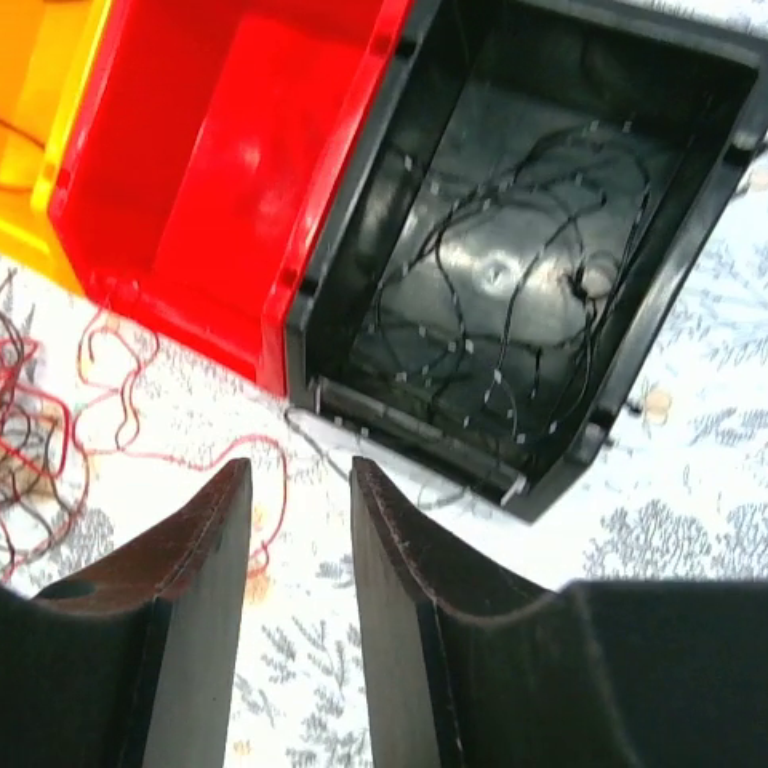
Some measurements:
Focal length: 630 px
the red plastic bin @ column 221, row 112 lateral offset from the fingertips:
4.3 cm left
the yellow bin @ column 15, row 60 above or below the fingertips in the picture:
above
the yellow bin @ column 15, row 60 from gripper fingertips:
33.0 cm
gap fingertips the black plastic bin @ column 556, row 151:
20.7 cm
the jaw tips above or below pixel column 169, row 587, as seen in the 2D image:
above
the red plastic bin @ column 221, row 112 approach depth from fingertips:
23.6 cm
